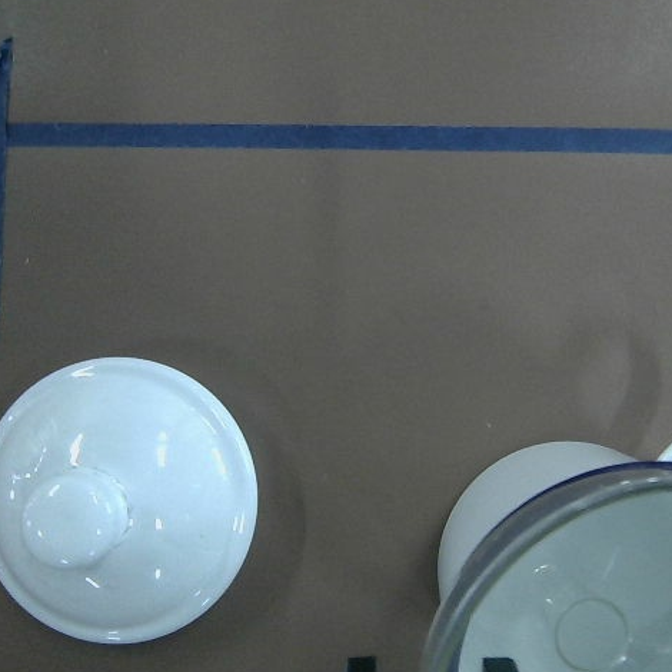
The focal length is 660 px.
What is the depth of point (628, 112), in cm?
26.0
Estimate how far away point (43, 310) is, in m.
0.269
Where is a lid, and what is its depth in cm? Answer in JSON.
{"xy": [117, 482], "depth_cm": 23.8}
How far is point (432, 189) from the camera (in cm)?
26.3
